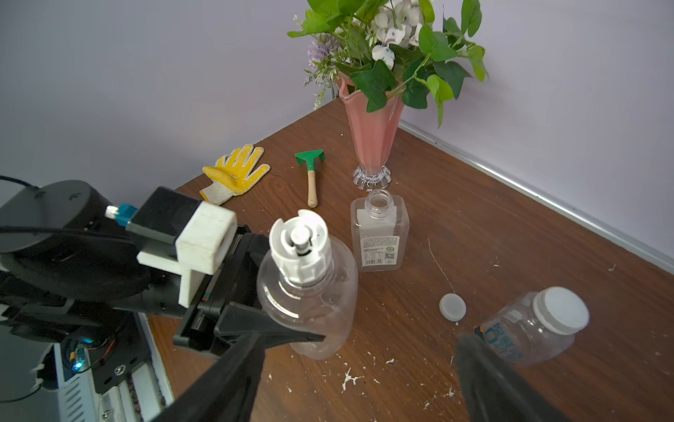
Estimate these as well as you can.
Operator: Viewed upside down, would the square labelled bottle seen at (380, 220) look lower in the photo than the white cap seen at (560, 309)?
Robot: yes
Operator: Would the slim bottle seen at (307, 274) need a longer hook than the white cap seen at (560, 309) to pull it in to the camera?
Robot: no
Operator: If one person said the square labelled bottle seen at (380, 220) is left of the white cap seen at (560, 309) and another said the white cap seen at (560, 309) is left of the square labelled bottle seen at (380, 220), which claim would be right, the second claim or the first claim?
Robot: the first claim
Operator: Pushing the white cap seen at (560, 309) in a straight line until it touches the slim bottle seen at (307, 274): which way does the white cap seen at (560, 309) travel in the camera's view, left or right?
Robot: left
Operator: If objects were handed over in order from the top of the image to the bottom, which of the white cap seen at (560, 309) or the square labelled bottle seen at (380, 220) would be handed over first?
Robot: the square labelled bottle
